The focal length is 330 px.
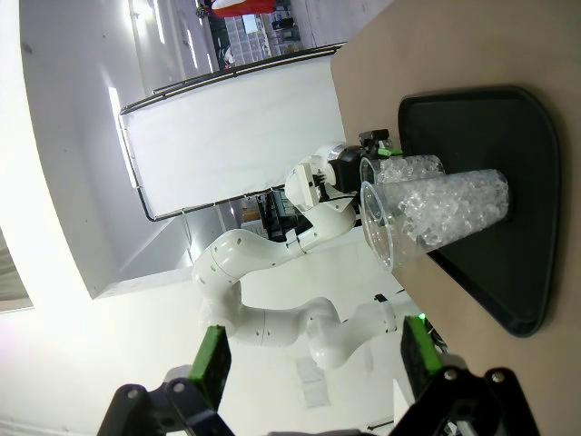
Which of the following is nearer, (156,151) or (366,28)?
(366,28)

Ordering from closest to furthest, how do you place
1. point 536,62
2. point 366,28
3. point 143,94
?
point 536,62, point 366,28, point 143,94

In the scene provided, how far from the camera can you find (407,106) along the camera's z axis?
1.534 ft

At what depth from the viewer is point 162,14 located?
4571 mm

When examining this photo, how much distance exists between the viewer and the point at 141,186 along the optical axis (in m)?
2.44

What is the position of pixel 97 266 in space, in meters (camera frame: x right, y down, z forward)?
(-1.588, 0.311, 2.334)

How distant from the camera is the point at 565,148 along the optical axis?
190 millimetres

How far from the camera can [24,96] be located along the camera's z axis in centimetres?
165.3

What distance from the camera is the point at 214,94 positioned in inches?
89.29

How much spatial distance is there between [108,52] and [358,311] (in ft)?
12.15

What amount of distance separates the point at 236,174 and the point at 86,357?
1.98m

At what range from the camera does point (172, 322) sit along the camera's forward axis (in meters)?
2.11

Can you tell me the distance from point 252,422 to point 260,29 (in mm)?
6719

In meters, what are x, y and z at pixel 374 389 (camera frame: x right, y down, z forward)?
(0.674, 1.295, 2.349)

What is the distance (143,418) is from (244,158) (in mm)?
2386

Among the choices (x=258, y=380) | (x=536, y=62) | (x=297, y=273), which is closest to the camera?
(x=536, y=62)

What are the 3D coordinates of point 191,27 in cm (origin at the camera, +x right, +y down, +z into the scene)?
(-220.7, -443.6, 599.2)

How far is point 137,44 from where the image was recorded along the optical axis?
3.60 m

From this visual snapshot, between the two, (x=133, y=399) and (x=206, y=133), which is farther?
(x=206, y=133)

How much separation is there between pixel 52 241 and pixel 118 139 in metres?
1.46

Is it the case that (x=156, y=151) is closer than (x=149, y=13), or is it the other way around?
(x=156, y=151)

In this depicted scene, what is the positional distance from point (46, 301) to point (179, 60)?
4.85 m

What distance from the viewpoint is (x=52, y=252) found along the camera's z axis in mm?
1980
